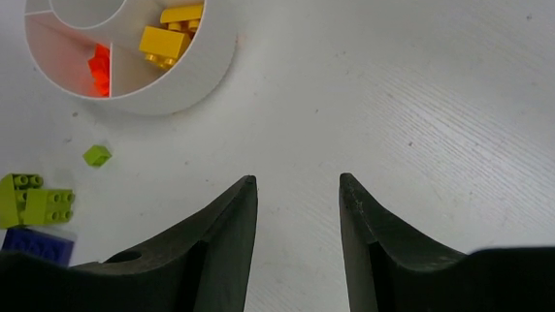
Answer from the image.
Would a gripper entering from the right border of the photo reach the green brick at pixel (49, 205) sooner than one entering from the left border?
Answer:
No.
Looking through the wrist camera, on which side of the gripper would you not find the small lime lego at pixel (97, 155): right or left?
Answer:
Right.
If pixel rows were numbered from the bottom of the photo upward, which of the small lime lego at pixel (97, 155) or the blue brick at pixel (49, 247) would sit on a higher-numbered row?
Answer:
The small lime lego.
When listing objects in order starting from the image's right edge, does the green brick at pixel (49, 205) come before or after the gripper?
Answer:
After.
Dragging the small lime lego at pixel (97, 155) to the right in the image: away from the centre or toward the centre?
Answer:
Toward the centre.
